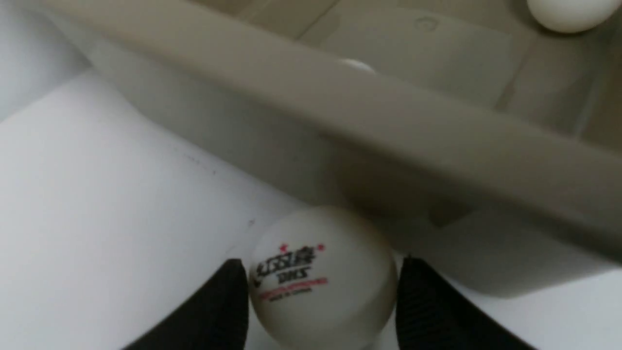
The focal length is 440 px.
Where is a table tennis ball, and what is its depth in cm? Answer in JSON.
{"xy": [322, 278], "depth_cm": 10.0}
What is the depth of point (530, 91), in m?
0.187
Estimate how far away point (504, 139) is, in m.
0.060
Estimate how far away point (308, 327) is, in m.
0.099
